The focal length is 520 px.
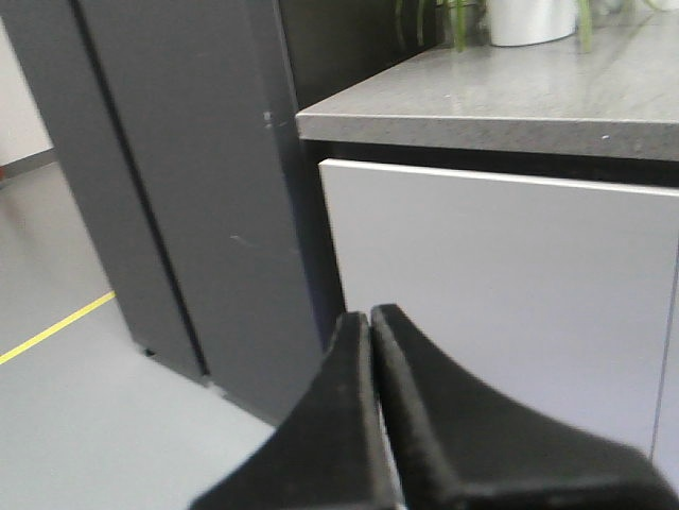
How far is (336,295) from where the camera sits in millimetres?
1003

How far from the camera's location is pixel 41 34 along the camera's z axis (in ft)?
3.778

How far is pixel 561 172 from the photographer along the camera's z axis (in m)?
0.570

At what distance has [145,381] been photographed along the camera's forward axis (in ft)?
5.152

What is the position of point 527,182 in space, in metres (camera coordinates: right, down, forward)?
(0.221, -0.055, 0.581)

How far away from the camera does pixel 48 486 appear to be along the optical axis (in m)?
1.277

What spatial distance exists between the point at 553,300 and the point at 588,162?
0.173 metres

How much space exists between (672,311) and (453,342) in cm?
28.8

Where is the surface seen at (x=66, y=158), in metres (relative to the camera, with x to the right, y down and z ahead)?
(-0.674, -0.188, 1.361)

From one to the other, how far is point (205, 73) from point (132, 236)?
0.612m

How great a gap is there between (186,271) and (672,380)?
3.180 feet

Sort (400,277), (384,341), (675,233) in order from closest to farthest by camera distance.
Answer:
(384,341)
(675,233)
(400,277)

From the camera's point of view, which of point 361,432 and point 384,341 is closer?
point 361,432

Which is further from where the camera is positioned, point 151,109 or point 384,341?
point 151,109

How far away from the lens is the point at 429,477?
2.56 inches

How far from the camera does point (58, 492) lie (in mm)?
1254

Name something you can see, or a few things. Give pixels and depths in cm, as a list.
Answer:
- tall dark cabinet (192, 191): 105.6 cm

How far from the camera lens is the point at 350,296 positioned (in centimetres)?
86.2
